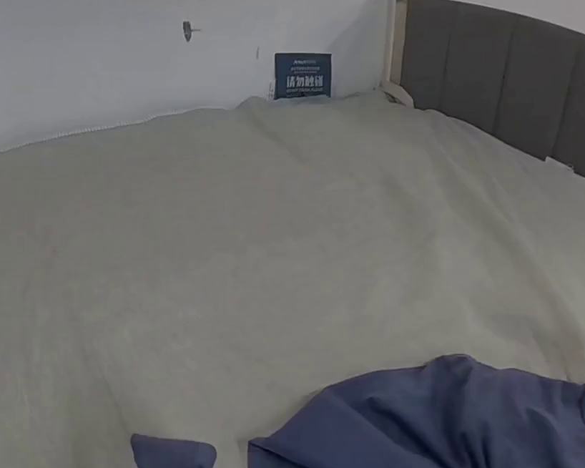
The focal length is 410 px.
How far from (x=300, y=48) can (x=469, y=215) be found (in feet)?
2.261

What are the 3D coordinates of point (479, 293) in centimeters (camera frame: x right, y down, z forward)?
(17.5, 4.6, 35.9)

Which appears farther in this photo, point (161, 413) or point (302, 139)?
point (302, 139)

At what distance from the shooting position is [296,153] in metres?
0.611

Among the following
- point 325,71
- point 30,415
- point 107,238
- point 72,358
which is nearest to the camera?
point 30,415

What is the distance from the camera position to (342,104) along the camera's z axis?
3.113 ft

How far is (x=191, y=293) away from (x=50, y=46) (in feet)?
2.166

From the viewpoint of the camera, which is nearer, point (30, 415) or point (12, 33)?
point (30, 415)

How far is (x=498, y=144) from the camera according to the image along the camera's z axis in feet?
2.576

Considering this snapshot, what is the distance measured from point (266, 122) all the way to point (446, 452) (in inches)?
26.05

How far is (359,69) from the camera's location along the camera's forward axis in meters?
1.120

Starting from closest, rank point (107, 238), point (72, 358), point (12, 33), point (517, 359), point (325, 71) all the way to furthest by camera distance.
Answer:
point (72, 358) < point (517, 359) < point (107, 238) < point (12, 33) < point (325, 71)

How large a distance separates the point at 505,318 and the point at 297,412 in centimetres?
22.6

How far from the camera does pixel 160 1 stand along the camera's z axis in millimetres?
748

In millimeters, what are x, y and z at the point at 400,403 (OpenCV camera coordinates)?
(67, 94, 224)

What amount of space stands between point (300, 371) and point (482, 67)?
2.951 ft

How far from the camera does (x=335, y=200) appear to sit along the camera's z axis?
47.9 cm

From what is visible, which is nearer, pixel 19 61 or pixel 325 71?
pixel 19 61

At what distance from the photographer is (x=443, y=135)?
77.3 cm

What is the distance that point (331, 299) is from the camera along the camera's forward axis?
1.057 ft

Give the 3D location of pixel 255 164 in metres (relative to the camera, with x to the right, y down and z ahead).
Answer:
(-0.047, -0.094, 0.553)

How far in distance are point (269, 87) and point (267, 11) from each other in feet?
0.618

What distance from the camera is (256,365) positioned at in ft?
0.827
